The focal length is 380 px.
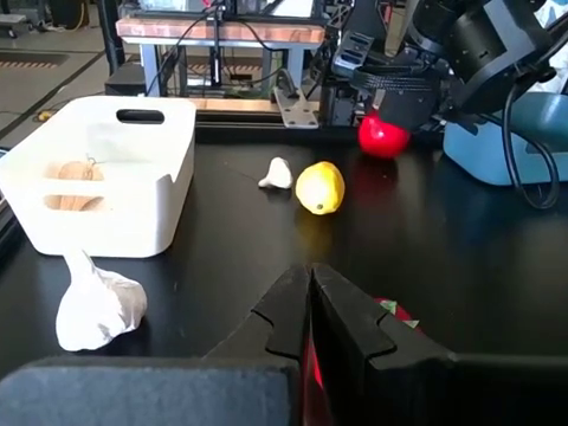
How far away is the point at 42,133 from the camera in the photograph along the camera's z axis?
0.358 meters

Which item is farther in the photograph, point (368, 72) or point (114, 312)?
point (368, 72)

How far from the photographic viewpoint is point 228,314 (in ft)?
0.969

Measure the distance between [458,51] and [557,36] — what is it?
329 millimetres

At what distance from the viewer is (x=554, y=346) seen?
290 mm

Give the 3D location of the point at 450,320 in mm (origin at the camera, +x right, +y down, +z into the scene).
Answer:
(132, 85, 305)

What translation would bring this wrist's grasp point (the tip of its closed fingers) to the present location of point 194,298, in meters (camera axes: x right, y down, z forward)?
(-0.080, 0.049, 0.196)

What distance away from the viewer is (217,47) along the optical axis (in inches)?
59.28

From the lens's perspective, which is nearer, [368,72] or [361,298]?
[361,298]

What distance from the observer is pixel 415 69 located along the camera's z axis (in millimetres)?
387

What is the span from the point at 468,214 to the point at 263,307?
16.34 inches

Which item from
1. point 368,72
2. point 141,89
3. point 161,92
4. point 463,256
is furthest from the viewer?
point 141,89

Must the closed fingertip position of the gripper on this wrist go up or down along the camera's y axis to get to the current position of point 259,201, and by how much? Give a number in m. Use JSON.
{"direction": "up", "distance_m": 0.032}

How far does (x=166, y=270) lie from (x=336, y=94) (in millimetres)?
356

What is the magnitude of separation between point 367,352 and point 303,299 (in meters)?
0.022

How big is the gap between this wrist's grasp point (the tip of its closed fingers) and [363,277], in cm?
24.0

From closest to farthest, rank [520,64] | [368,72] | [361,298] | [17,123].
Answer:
[361,298] → [520,64] → [368,72] → [17,123]

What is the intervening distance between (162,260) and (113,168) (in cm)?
18.0

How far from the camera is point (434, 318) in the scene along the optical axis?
11.96 inches

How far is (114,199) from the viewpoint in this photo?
30.4 cm

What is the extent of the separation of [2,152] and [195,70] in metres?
2.642

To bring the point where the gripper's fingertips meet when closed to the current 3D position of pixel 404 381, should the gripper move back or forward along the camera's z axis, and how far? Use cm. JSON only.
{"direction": "back", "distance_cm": 6.4}

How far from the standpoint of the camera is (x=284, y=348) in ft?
0.200

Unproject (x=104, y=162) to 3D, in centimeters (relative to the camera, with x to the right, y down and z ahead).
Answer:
(-21.9, -6.1, 46.3)

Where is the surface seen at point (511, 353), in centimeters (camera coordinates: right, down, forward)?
(16.8, 10.3, 28.2)

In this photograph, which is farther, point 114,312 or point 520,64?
point 520,64

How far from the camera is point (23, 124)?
265.5cm
